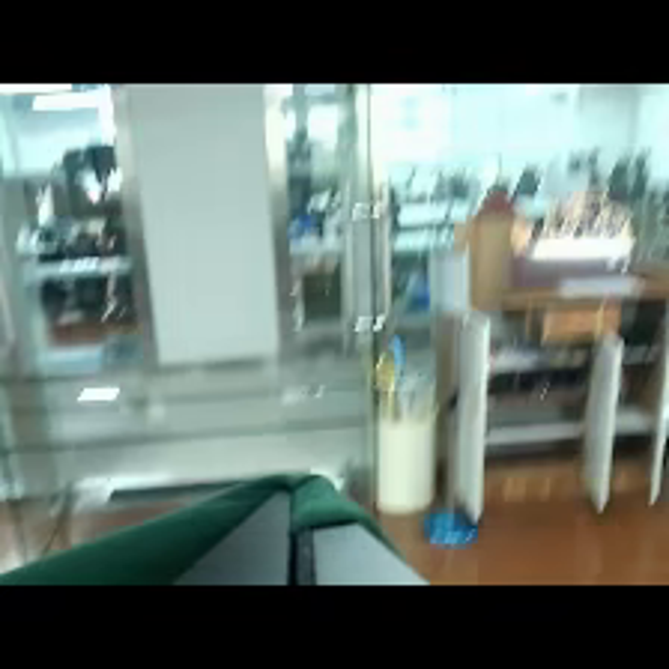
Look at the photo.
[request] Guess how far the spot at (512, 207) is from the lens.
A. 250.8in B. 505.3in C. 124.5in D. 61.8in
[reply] D. 61.8in
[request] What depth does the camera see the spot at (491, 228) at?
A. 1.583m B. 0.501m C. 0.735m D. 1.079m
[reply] A. 1.583m
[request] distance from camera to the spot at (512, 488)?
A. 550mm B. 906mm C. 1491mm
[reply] C. 1491mm
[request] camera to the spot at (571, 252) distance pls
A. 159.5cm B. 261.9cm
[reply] A. 159.5cm
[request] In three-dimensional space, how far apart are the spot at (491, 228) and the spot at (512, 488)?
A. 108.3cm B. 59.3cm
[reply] B. 59.3cm
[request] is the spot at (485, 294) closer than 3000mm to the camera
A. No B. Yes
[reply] B. Yes
